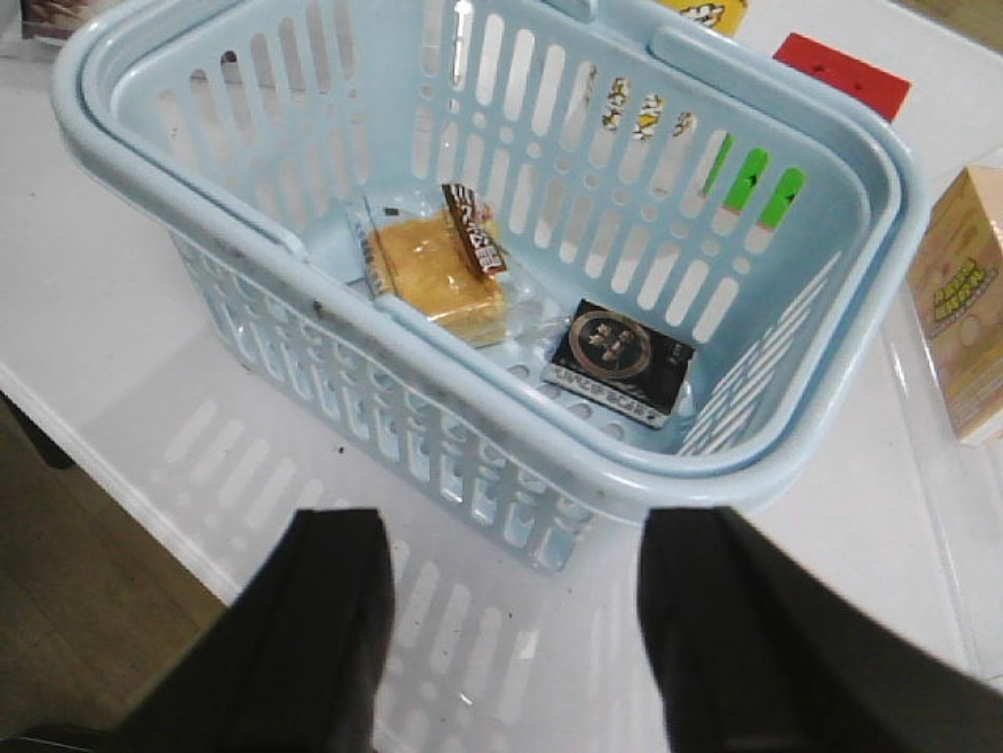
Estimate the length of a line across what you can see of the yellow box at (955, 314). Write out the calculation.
Real size ≈ 16.1 cm
Opposite edges: (955, 178), (955, 433)
Size in the image = 433 - 178 = 255 px
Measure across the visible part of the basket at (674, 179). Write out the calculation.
Real size ≈ 30.8 cm
Opposite edges: (90, 26), (835, 404)
Size in the image = sqrt((835 - 90)^2 + (404 - 26)^2) = 835 px
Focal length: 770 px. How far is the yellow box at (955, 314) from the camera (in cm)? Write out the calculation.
Depth = focal length * real size / size in the image = 770 * 16.1 / 255 = 48.6 cm
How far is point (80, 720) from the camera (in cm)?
104.8
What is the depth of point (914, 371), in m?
0.498
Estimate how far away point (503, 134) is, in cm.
44.9
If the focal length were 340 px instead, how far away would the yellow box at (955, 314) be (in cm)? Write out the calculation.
Depth = focal length * real size / size in the image = 340 * 16.1 / 255 = 21.5 cm
